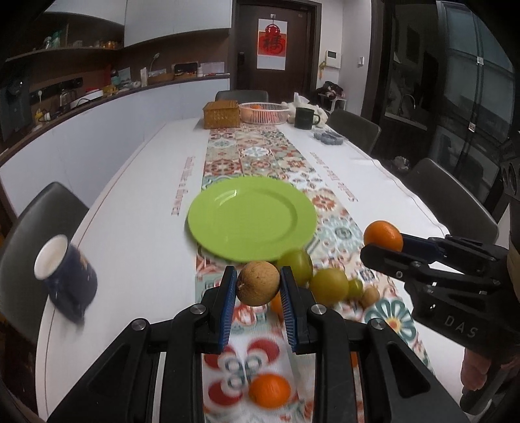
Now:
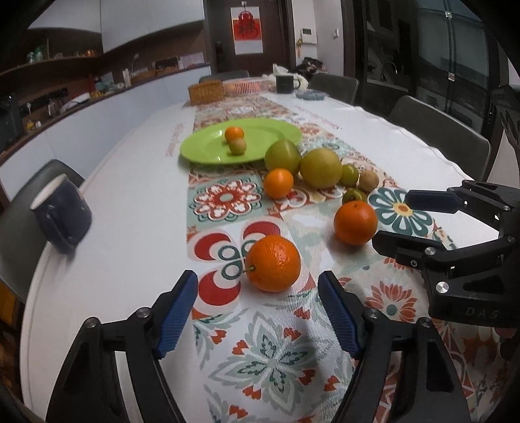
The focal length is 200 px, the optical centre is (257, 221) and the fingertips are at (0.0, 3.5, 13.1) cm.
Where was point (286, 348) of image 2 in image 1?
out of view
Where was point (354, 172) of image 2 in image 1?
[359, 288]
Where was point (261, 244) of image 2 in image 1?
[261, 382]
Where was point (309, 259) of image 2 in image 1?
[299, 379]
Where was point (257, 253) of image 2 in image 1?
[257, 389]
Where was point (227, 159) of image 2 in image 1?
[236, 249]
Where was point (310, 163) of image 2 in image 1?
[320, 283]
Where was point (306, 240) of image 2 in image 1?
[301, 362]
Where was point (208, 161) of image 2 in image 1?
[216, 250]
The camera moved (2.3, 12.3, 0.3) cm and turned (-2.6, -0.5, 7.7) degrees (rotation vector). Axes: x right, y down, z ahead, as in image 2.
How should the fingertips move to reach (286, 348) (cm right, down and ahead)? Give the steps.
Same point in image 1: out of view, so can't triangulate
Estimated depth ≈ 11.6 cm
Right of the camera ≈ 2.0 cm
Down from the camera ≈ 8.7 cm
From the fingertips = (right, down, depth) − fingertips = (2.0, 8.7, 11.6) − (0.0, 3.5, 13.1) = (2.0, 5.2, -1.5) cm
Is that point where the fingertips would close? no
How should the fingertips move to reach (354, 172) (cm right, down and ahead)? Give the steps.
Same point in image 1: (359, 288)
Lens distortion: too large to triangulate
Estimated depth ≈ 22.8 cm
Right of the camera ≈ 12.3 cm
Down from the camera ≈ -6.1 cm
From the fingertips = (right, down, depth) − fingertips = (12.3, -6.1, 22.8) − (0.0, 3.5, 13.1) = (12.3, -9.6, 9.7) cm
Is that point where the fingertips would close? no
